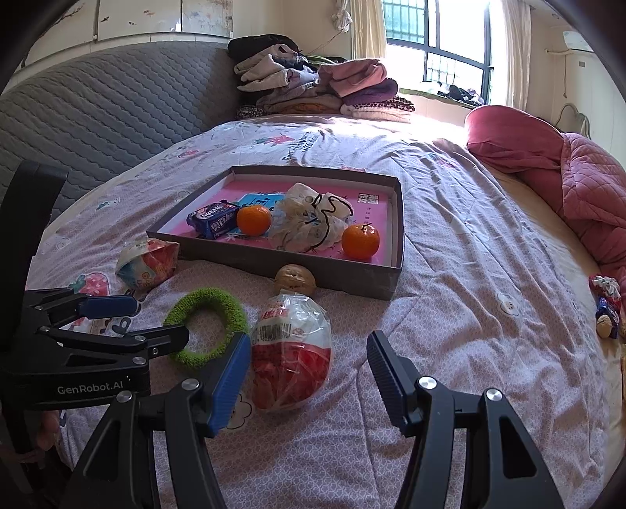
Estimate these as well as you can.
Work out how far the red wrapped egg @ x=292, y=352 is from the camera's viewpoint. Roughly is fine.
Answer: ~12 cm
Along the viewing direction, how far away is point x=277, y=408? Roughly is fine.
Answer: ~12 cm
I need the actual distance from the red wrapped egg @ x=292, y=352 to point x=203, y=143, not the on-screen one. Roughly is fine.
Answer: ~78 cm
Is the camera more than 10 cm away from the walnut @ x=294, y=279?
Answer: Yes
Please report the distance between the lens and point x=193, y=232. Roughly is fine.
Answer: ~29 cm
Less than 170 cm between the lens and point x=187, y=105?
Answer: Yes
